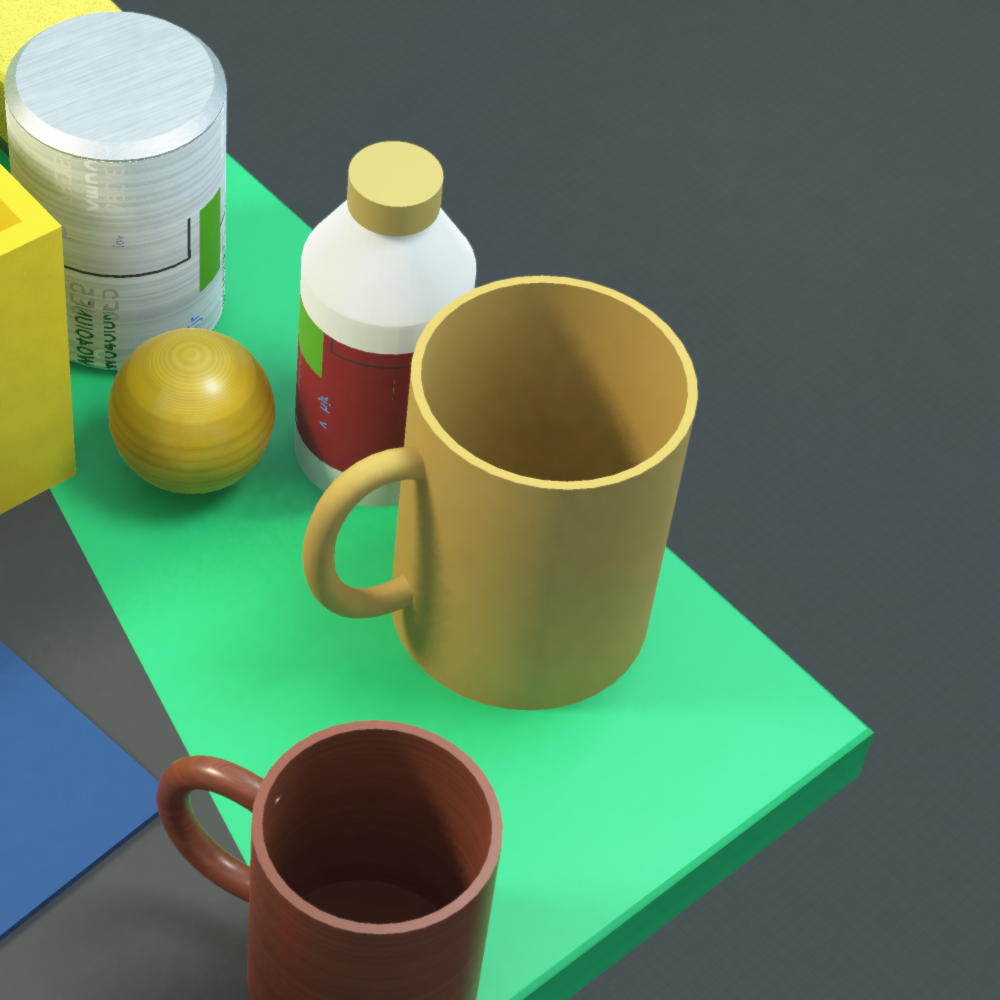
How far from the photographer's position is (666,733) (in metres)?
0.849

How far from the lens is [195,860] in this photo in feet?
2.529

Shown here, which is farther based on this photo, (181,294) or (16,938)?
(181,294)

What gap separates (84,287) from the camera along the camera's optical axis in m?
0.893

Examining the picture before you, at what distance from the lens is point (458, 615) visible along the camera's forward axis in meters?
0.822

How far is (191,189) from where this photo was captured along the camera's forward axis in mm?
872

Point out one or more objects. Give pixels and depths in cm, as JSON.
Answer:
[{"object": "mug", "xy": [508, 543], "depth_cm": 78.5}]

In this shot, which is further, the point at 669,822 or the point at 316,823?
the point at 669,822

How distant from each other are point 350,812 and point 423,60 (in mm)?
1412

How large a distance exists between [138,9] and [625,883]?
56.85 inches

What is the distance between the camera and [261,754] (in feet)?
2.723

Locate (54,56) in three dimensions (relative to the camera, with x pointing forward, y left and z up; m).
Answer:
(0.870, 0.150, 0.149)

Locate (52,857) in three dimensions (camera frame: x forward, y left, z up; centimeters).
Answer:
(79.5, 13.8, -11.0)

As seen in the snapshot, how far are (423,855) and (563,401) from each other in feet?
0.547

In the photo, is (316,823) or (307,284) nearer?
(316,823)

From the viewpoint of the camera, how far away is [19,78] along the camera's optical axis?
0.862m

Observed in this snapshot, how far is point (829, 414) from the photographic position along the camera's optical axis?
1.895 meters

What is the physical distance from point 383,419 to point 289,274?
0.125 meters
